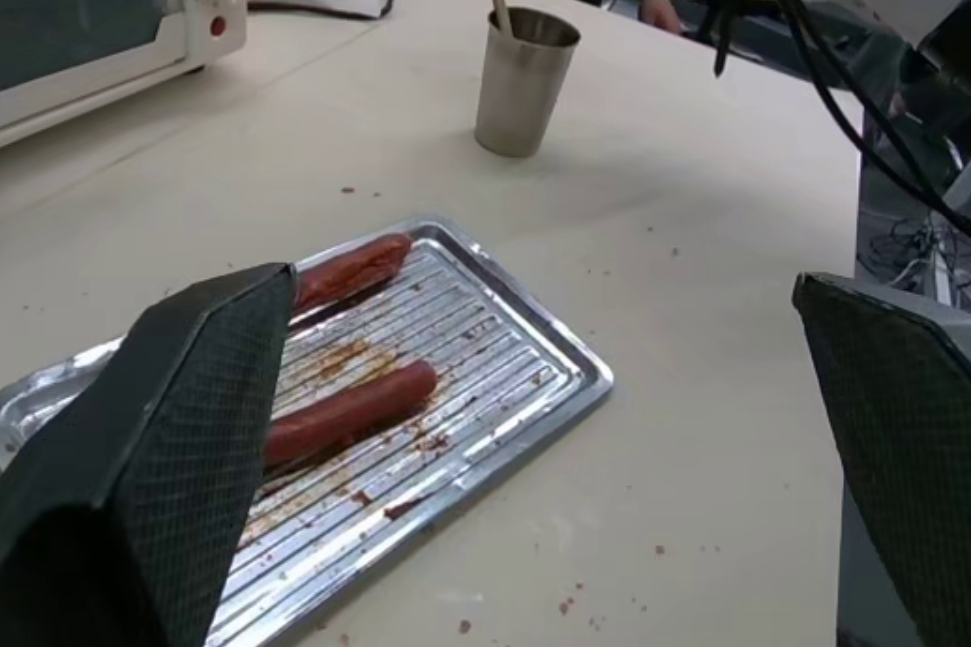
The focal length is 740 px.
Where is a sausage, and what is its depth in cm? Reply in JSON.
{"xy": [377, 404], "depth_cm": 29.5}
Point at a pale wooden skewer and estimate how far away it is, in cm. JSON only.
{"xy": [503, 21], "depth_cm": 45.2}
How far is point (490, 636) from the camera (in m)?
0.247
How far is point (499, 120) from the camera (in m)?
0.483
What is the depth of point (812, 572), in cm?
29.1
